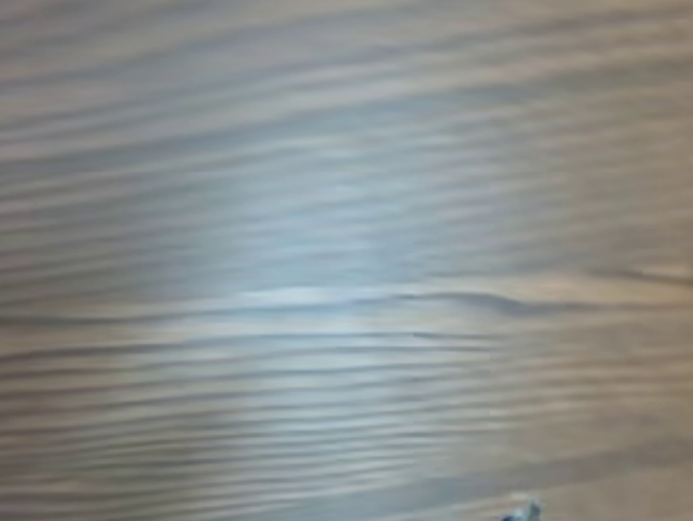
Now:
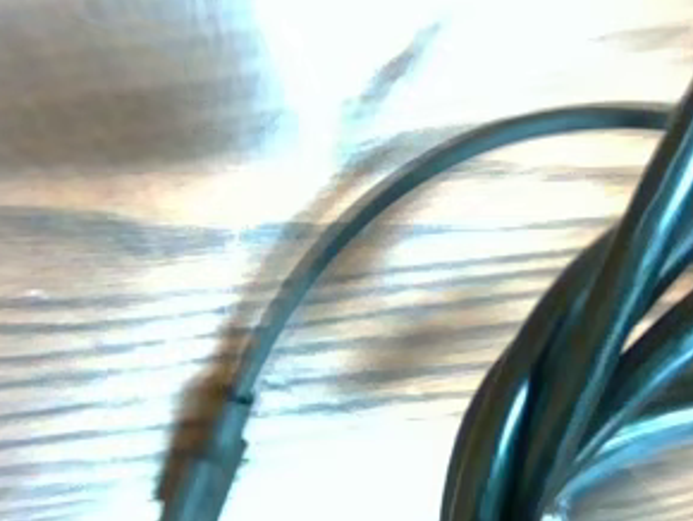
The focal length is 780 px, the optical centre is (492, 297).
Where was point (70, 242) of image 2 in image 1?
[487, 309]
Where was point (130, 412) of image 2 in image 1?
[505, 395]
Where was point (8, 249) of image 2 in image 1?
[463, 312]
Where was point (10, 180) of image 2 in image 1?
[466, 281]
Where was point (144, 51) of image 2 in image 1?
[519, 226]
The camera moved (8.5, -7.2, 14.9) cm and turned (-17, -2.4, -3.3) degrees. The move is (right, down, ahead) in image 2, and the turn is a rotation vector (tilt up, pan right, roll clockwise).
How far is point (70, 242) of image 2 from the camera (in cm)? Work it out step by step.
Same point in image 1: (487, 309)
Lens distortion: small
Without the rotation = (487, 309) rotated by (17, 2.4, 3.3) degrees = (527, 72)
Disparity in x = 527 − 70 = 457 px
Pixels from centre = 527 − 492 = 35 px
Depth = (focal length × move right − pixels from centre × move ahead) / disparity = (780 × 8.5 − 35 × 14.9) / 457 = (6630 − 521.5) / 457 = 6108.5 / 457 = 13.4 cm
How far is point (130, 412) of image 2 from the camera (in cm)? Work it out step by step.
Same point in image 1: (505, 395)
Lens distortion: small
Without the rotation = (505, 395) rotated by (17, 2.4, 3.3) degrees = (539, 163)
Disparity in x = 539 − 130 = 409 px
Pixels from centre = 539 − 492 = 47 px
Depth = (focal length × move right − pixels from centre × move ahead) / disparity = (780 × 8.5 − 47 × 14.9) / 409 = (6630 − 700.3) / 409 = 5929.7 / 409 = 14.5 cm
